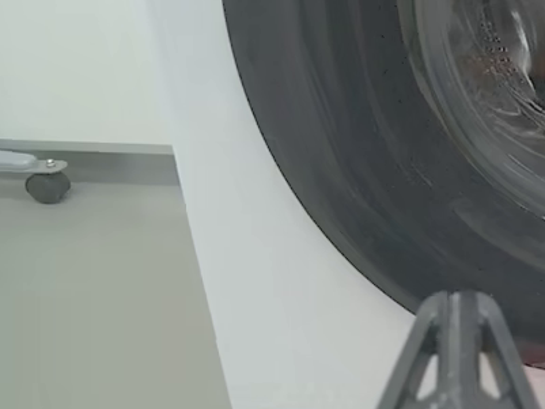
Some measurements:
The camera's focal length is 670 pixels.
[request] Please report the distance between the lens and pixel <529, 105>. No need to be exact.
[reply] Approximately 41 cm.
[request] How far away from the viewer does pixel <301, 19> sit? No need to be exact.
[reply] Approximately 37 cm.
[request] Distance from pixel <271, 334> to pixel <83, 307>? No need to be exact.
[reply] Approximately 56 cm.
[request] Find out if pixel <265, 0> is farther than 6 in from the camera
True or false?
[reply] True.
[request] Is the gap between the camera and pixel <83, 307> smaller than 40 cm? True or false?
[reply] False.
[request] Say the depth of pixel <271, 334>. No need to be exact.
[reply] Approximately 51 cm.
